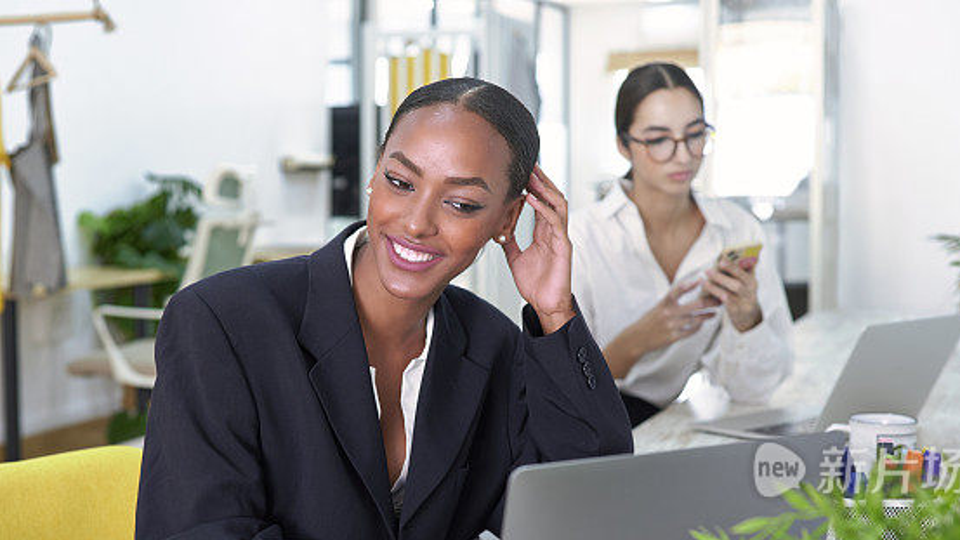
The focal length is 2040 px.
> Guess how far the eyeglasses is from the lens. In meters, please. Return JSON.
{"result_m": 2.88}
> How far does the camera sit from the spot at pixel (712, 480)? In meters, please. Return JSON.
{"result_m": 1.54}
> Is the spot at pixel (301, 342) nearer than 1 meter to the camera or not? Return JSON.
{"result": false}
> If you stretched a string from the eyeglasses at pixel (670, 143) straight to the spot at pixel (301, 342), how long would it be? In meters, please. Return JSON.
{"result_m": 1.13}
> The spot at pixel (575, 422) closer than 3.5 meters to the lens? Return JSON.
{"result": true}
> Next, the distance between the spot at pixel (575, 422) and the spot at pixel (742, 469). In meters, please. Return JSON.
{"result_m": 0.49}
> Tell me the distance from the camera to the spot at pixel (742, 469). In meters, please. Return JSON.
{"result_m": 1.56}
